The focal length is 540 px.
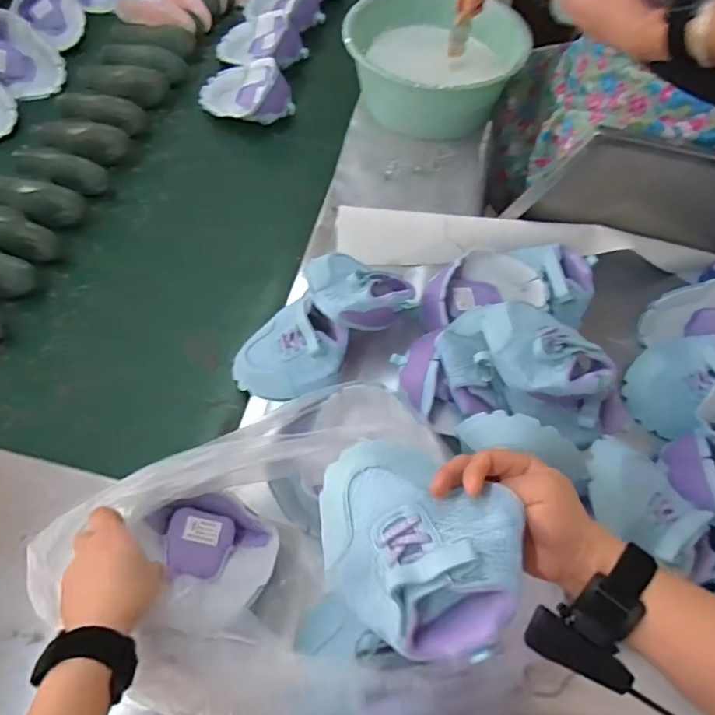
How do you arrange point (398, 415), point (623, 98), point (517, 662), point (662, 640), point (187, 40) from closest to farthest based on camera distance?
point (662, 640), point (517, 662), point (398, 415), point (623, 98), point (187, 40)

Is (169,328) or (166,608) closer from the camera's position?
(166,608)

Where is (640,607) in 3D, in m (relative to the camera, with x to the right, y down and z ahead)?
(0.185, 0.163, 0.347)

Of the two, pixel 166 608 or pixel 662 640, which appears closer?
pixel 662 640

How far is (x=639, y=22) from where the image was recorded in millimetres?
550

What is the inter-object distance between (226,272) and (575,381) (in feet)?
1.719

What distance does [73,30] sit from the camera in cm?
102.8

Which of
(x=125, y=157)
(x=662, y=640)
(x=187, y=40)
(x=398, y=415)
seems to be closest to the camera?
(x=662, y=640)

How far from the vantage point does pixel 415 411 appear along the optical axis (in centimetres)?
62.2

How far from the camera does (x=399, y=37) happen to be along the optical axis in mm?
1014

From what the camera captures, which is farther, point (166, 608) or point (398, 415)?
point (398, 415)

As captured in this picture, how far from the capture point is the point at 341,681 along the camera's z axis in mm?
422

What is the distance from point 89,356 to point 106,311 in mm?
79

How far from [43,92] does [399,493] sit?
104.8cm

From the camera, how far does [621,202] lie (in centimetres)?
76.6

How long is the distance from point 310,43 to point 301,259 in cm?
57.2

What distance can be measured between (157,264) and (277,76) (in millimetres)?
406

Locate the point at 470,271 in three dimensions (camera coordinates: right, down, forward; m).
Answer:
(0.157, -0.120, 0.741)

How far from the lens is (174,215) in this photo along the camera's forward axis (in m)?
0.857

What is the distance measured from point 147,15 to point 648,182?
0.978 metres

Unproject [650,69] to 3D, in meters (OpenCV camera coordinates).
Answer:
(0.362, -0.355, 0.656)

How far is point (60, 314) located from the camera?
76.4 cm

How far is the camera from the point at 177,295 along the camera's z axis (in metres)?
0.795
